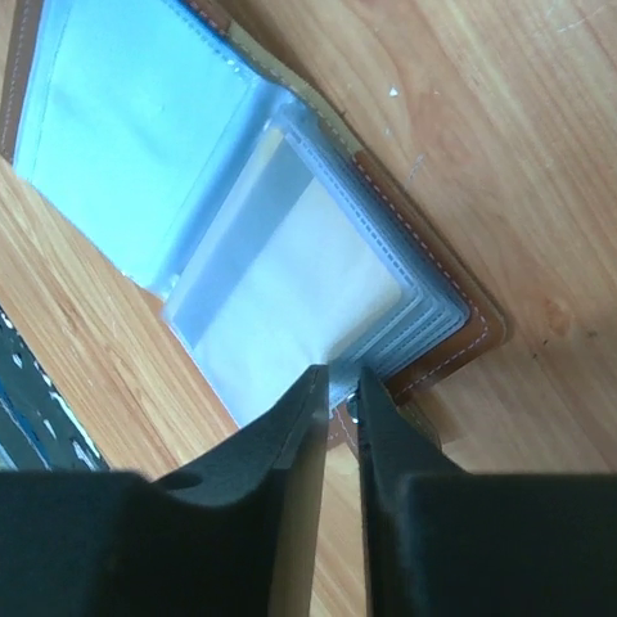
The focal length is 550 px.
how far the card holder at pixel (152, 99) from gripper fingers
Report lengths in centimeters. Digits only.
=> 9.0
